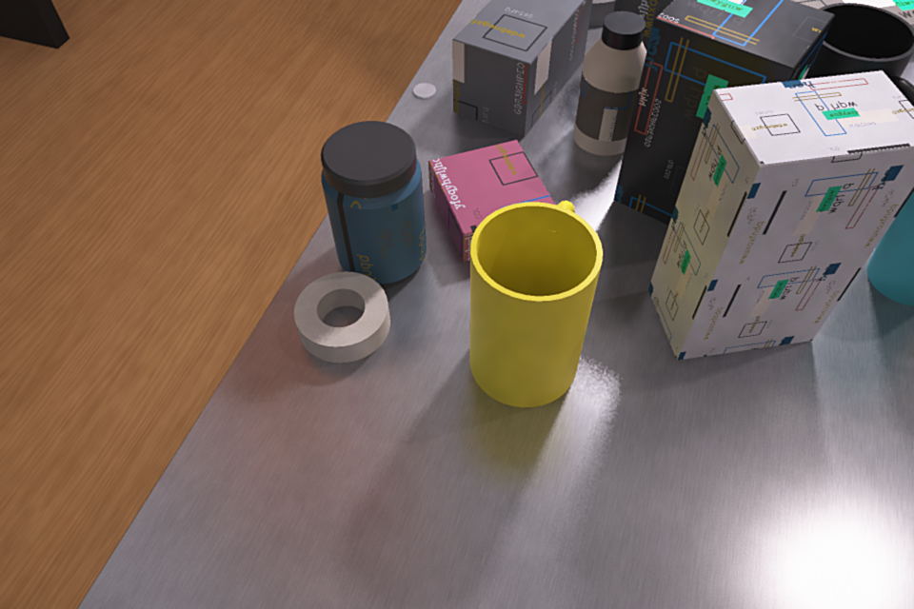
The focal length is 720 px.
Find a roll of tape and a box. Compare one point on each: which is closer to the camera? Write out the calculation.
Roll of tape: at (332, 298), depth ≈ 49.0 cm
Box: at (781, 209), depth ≈ 36.4 cm
Comparison: 36.4 < 49.0
Answer: box
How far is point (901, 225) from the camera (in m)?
0.464
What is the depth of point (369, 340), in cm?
46.5
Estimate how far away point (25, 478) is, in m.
1.235
